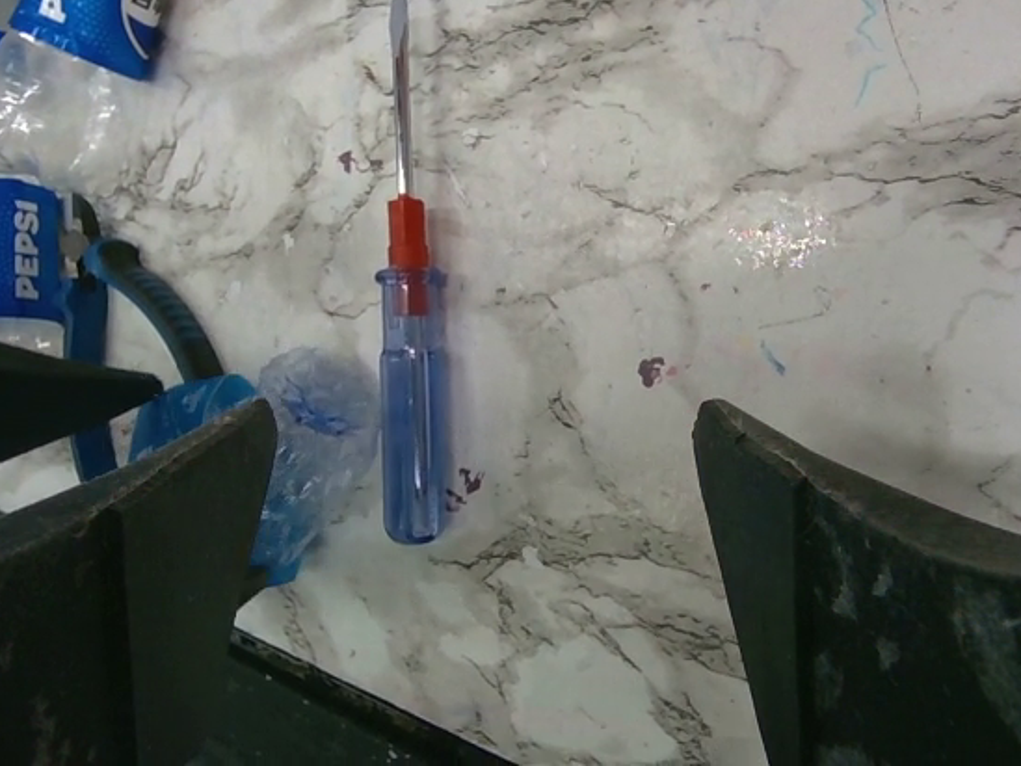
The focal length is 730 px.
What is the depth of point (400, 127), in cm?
27.6
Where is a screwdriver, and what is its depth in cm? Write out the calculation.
Position in the image: (415, 441)
Endpoints: (381, 270), (435, 268)
Size in the image = √((435 - 381)² + (270 - 268)²) = 54 px
Real size ≈ 2.0 cm
Distance = focal length × real size / size in the image = 730 × 2.0 / 54 = 27.0 cm
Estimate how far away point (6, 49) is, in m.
0.335
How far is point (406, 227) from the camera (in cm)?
25.2
